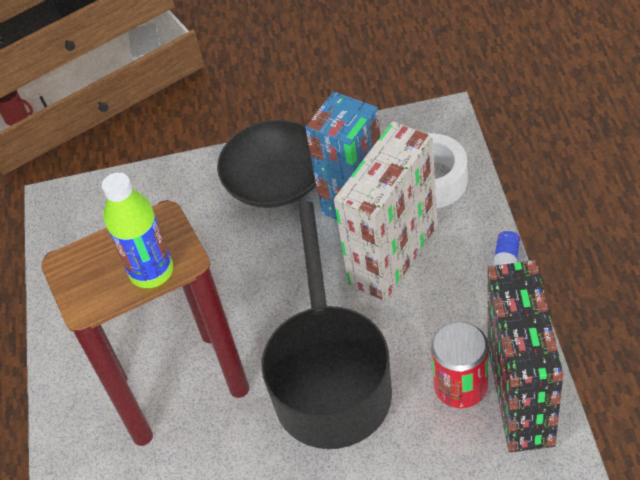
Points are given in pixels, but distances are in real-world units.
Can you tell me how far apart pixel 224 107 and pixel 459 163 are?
1.454 m

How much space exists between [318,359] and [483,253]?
11.75 inches

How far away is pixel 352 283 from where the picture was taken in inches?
64.92

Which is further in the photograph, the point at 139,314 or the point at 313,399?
the point at 139,314

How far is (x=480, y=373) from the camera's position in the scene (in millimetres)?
1456

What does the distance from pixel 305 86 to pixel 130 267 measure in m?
1.843

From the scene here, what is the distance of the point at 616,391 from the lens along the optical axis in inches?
95.02

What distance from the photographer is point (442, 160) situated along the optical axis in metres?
1.772

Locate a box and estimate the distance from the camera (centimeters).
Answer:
[340, 144], 157.2 centimeters

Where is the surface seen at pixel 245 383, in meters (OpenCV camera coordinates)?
(-0.103, 0.199, 1.551)

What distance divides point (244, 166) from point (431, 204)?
0.338 meters

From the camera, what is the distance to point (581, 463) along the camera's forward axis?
144.9 cm

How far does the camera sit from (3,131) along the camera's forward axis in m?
2.904

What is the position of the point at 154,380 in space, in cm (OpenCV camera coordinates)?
(-23.7, 20.1, 160.0)

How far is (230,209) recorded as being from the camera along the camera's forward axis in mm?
1774

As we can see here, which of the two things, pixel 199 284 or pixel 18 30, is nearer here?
pixel 199 284

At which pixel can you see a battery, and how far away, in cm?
(506, 248), 162.6 cm

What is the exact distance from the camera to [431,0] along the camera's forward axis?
3226 mm

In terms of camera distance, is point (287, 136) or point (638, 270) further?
point (638, 270)
